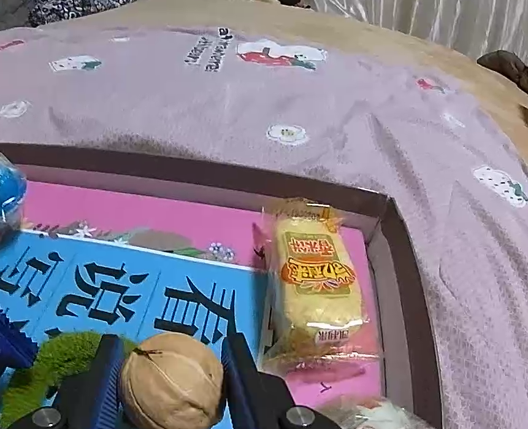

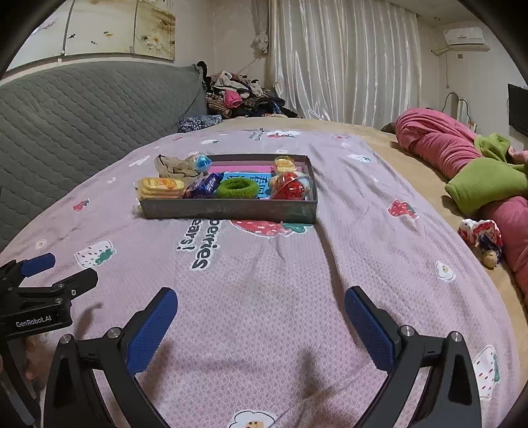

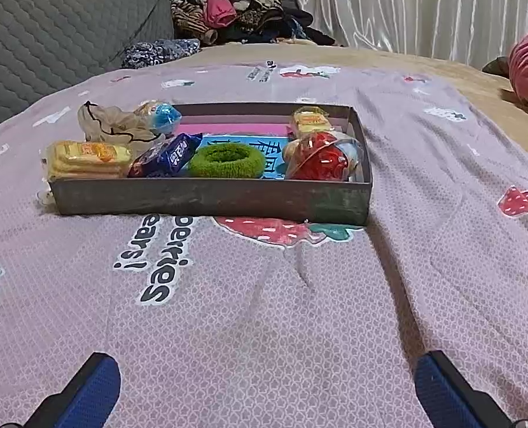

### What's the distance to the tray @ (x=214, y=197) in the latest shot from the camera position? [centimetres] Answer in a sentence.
The camera sees the tray @ (x=214, y=197) in the latest shot at a depth of 28.9 cm.

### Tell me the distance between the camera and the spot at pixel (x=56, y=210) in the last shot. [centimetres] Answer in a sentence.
Looking through the camera, the spot at pixel (x=56, y=210) in the last shot is about 31.8 cm away.

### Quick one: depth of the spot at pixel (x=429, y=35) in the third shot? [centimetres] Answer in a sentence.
The depth of the spot at pixel (x=429, y=35) in the third shot is 219.6 cm.

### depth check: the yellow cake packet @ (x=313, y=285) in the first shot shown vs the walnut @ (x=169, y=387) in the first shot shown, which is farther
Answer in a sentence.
Out of the yellow cake packet @ (x=313, y=285) in the first shot shown and the walnut @ (x=169, y=387) in the first shot shown, the one further from the camera is the yellow cake packet.

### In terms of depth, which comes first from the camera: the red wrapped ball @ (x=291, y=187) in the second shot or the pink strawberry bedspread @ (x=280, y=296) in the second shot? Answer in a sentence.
Of the two, the red wrapped ball @ (x=291, y=187) in the second shot and the pink strawberry bedspread @ (x=280, y=296) in the second shot, the one nearest the camera is the pink strawberry bedspread.

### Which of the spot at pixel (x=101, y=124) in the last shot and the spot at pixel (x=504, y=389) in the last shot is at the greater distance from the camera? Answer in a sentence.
Between the spot at pixel (x=101, y=124) in the last shot and the spot at pixel (x=504, y=389) in the last shot, the one lying at greater depth is the spot at pixel (x=101, y=124) in the last shot.

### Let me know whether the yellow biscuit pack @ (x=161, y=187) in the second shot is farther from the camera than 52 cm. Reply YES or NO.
NO.

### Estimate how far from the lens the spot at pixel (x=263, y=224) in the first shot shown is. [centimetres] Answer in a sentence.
The camera is separated from the spot at pixel (x=263, y=224) in the first shot shown by 23.1 cm.

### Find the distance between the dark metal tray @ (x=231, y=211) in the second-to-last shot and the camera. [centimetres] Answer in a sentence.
The camera sees the dark metal tray @ (x=231, y=211) in the second-to-last shot at a depth of 29.8 cm.

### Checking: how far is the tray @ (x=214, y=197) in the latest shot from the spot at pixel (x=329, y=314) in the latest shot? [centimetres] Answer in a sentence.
The tray @ (x=214, y=197) in the latest shot and the spot at pixel (x=329, y=314) in the latest shot are 14.6 cm apart.

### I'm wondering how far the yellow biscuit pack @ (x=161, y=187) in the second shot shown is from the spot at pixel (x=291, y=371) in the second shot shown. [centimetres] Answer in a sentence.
Measured point to point, the spot at pixel (x=291, y=371) in the second shot shown and the yellow biscuit pack @ (x=161, y=187) in the second shot shown are 32.7 cm apart.

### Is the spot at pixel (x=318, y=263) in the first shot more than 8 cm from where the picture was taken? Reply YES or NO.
YES.

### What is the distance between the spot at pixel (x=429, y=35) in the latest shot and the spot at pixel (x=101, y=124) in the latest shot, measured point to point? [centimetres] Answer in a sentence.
The actual distance between the spot at pixel (x=429, y=35) in the latest shot and the spot at pixel (x=101, y=124) in the latest shot is close to 260.1 cm.

